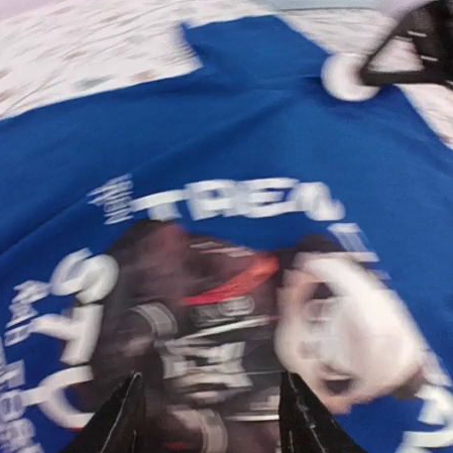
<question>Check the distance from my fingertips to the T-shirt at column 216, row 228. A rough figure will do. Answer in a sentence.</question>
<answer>Right now, the T-shirt is 4 inches from the gripper tips.</answer>
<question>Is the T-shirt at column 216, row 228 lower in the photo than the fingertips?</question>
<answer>No.</answer>
